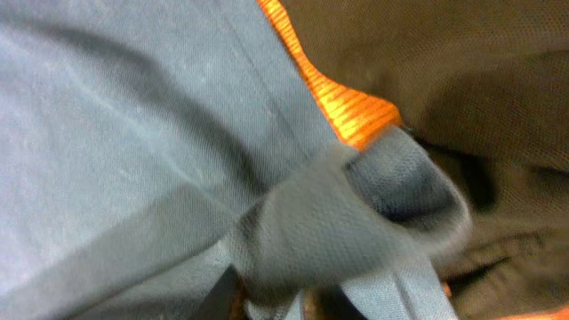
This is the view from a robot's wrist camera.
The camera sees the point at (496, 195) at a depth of 9.3 centimetres.
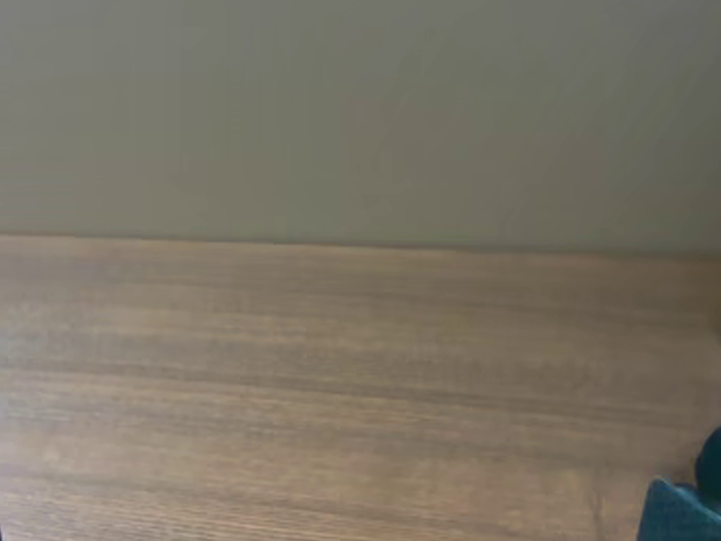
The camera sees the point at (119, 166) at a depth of 62.4 centimetres.
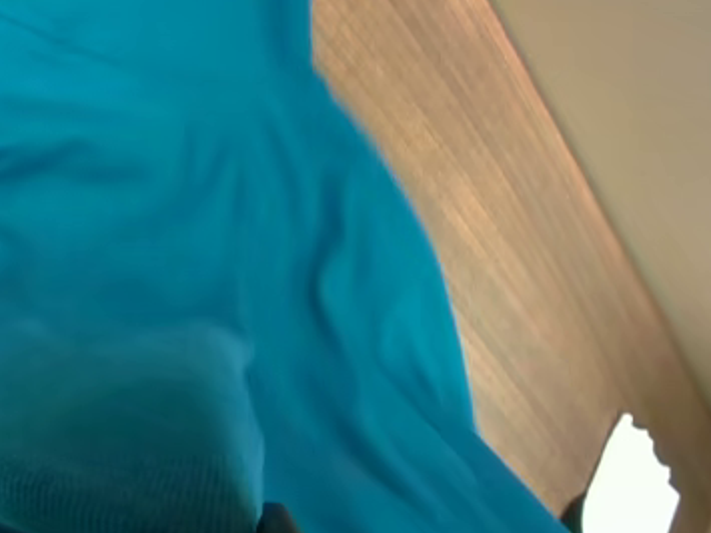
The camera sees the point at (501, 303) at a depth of 66.0 centimetres.
